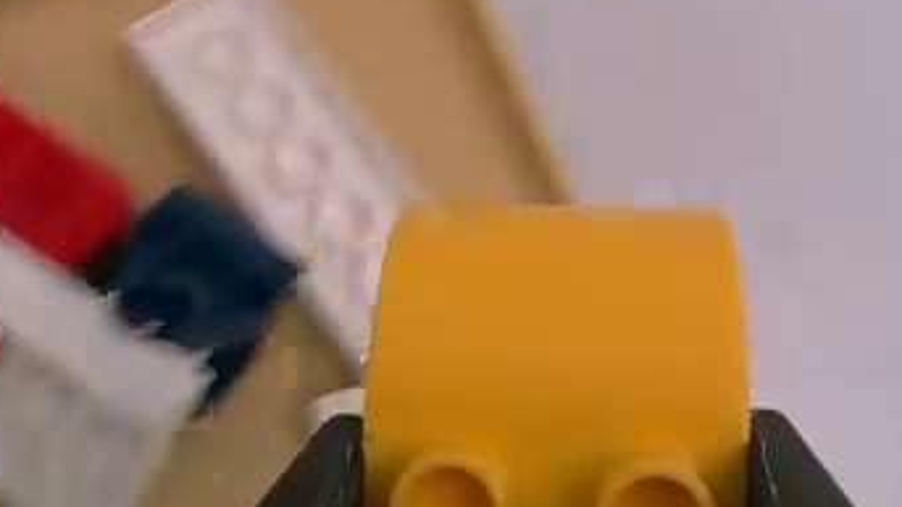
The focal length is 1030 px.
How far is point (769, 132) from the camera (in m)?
0.27
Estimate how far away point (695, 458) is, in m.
0.08
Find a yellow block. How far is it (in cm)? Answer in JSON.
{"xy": [556, 371], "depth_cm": 8.6}
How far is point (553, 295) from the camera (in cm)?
9.0
